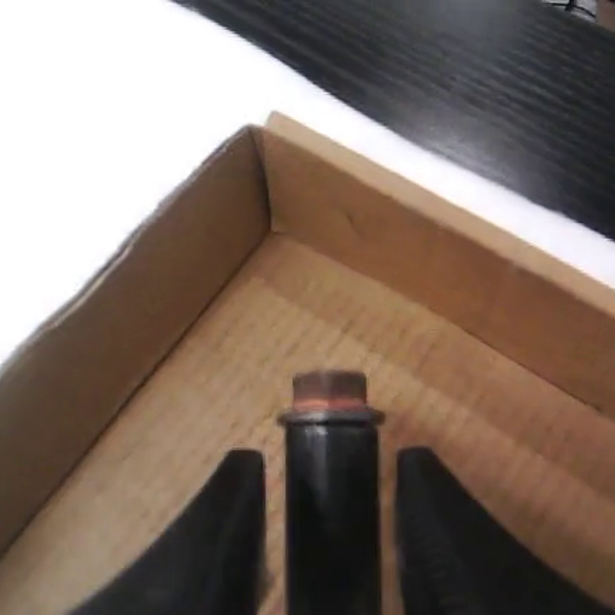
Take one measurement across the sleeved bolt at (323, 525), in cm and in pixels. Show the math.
Actual size ~ 1.5 cm
Edge pixels: (286, 525), (379, 525)
Size in pixels = 379 - 286 = 93 px
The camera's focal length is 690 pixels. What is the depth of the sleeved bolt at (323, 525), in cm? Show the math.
Depth = focal length * actual size / size in pixels = 690 * 1.5 / 93 = 11.1 cm
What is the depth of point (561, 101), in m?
0.208
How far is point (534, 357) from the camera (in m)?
0.167
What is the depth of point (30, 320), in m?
0.188
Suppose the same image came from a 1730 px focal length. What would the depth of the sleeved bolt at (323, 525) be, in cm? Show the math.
Depth = focal length * actual size / size in pixels = 1730 * 1.5 / 93 = 27.9 cm
